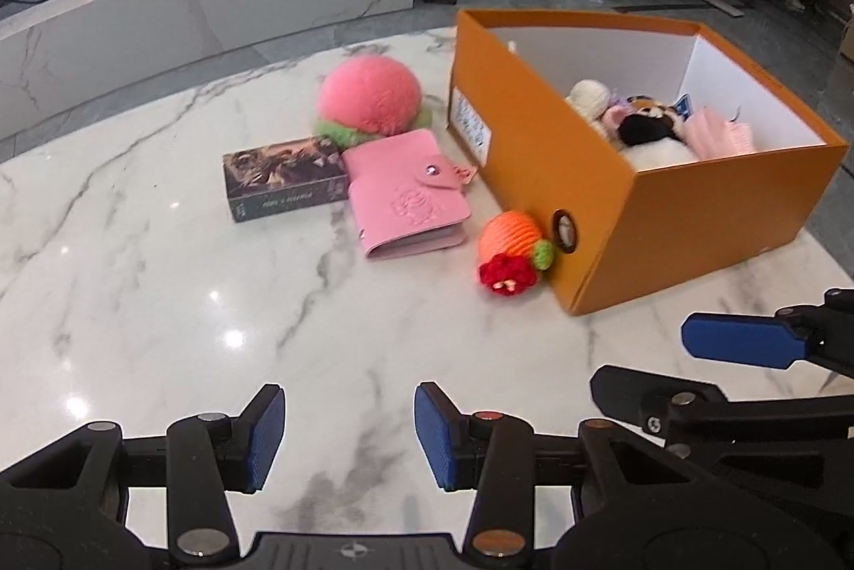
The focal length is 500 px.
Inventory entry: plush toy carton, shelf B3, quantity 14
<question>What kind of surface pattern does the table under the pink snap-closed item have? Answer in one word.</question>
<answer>Marble</answer>
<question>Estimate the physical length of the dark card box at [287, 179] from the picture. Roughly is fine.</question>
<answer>approximately 9cm</answer>
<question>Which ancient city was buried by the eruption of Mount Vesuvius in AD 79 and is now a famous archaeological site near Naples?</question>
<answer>Pompeii</answer>
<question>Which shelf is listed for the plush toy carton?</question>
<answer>The plush toy carton is listed on shelf B3.</answer>
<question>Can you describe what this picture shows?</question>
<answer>A robot's gripper jaws reach over a white marble-patterned table holding a pink plush, a dark printed box, a pink snap-closed booklet, a small orange knitted item and an open box of soft toys.</answer>
